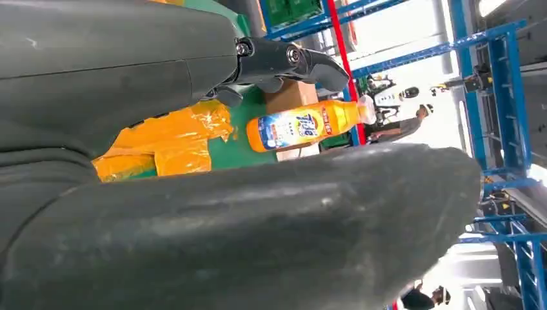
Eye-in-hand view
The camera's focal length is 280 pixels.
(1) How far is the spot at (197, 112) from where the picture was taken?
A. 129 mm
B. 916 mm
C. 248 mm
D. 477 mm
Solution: D
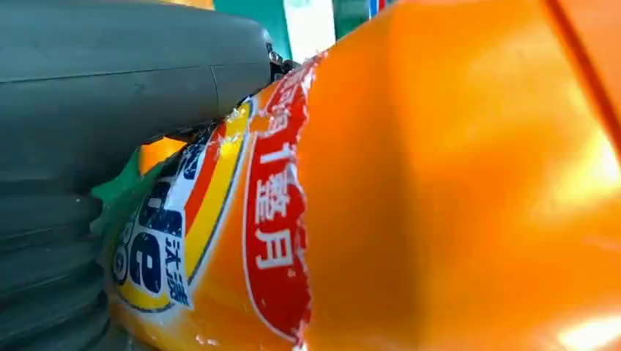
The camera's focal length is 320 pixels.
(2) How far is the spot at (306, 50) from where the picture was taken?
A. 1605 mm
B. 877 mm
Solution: B
